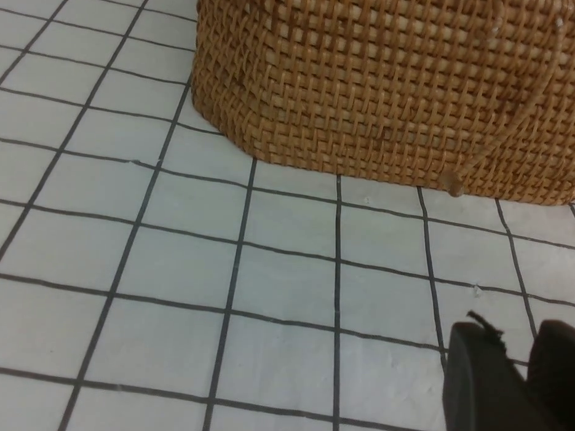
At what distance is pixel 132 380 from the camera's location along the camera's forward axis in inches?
8.17

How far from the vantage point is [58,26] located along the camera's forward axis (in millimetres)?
359

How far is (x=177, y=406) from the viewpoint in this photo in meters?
0.204

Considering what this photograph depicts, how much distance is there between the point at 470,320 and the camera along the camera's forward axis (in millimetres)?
260

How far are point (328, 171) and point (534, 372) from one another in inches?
8.32

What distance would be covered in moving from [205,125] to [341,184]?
8.5 cm

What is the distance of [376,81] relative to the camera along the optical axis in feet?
0.882

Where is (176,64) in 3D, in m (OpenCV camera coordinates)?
(-0.070, -0.096, 0.355)

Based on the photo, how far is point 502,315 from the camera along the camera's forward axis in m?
0.265

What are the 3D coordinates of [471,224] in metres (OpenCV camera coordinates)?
(0.102, 0.005, 0.306)

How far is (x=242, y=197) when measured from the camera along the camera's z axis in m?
0.285

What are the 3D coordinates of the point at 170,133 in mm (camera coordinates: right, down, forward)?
(-65, -45, 308)

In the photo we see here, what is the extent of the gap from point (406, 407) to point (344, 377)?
2.7cm

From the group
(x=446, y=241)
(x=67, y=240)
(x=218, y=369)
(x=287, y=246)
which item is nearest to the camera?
(x=218, y=369)

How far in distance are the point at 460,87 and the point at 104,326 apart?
19.5 cm

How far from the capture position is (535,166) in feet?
1.006

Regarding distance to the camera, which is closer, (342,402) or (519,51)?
(342,402)

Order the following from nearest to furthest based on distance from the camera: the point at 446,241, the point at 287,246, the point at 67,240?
the point at 67,240 < the point at 287,246 < the point at 446,241

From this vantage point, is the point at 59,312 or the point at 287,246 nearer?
the point at 59,312

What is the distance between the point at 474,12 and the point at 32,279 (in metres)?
0.220

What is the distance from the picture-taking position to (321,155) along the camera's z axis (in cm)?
30.1

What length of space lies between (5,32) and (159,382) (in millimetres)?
253

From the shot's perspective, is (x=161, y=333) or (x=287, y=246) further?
(x=287, y=246)
